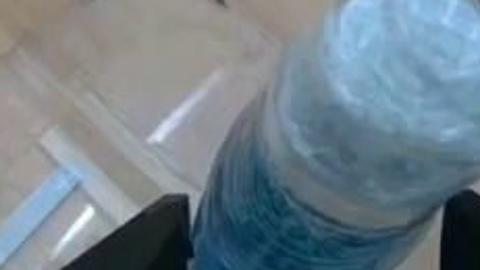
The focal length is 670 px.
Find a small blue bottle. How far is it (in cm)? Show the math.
Pixel: (377, 142)
Edges: (299, 36), (450, 199)
Size in pixels = √((450 − 299)² + (199 − 36)²) = 222 px
Real size ≈ 3.0 cm
Depth = focal length × real size ÷ size in pixels = 670 × 3.0 ÷ 222 = 9.1 cm
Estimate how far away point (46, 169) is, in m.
0.236
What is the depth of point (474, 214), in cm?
9.4
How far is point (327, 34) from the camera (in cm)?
8.9
